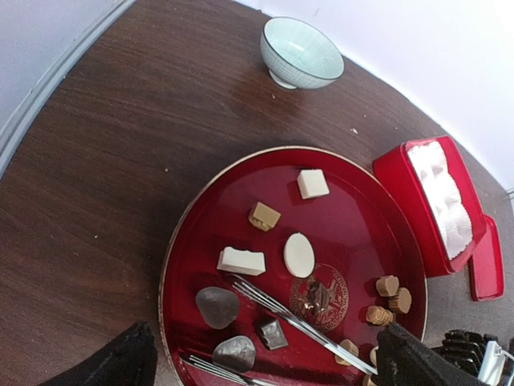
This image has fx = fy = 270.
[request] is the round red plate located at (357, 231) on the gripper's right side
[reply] Yes.
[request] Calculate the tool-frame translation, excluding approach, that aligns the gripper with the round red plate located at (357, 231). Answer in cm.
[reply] right by 10.3; down by 6.6
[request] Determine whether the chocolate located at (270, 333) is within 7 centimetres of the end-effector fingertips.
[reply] No.
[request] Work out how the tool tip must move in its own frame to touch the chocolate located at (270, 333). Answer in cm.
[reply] right by 0.3; down by 8.7; forward by 7.2
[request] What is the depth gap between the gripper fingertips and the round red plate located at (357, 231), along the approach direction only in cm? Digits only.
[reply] 19.3
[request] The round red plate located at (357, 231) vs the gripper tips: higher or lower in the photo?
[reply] Higher.
